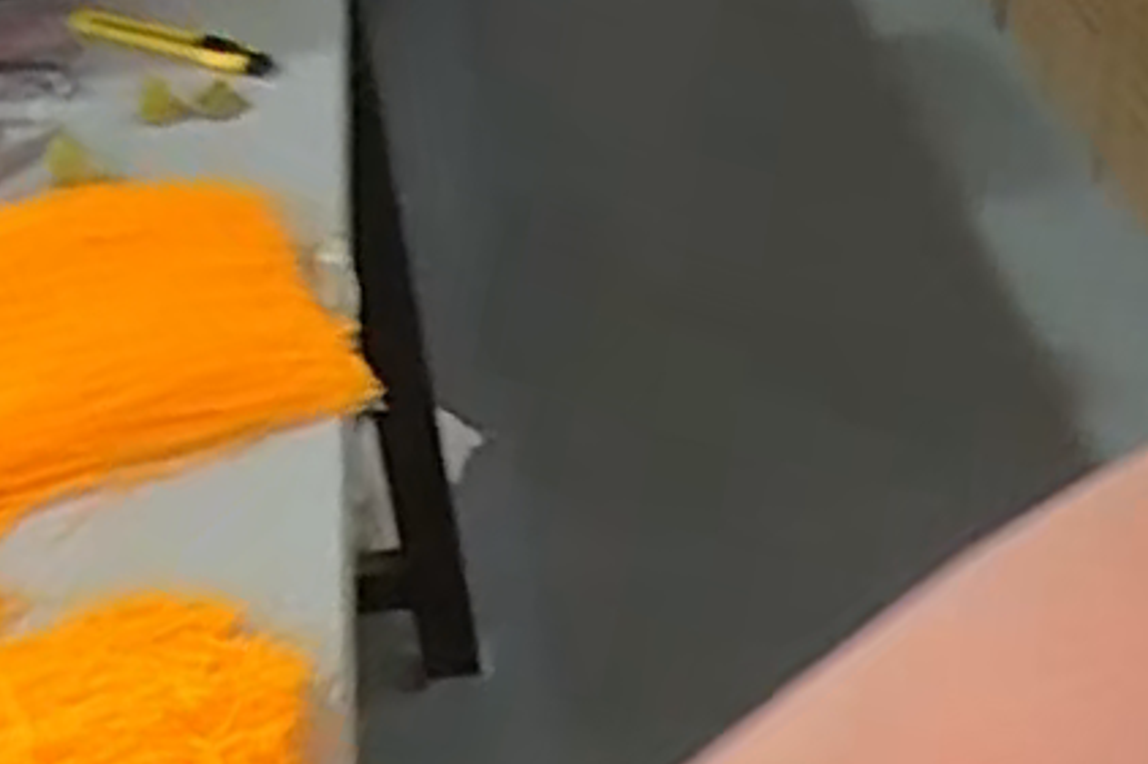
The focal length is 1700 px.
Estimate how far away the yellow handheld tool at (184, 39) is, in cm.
86.0
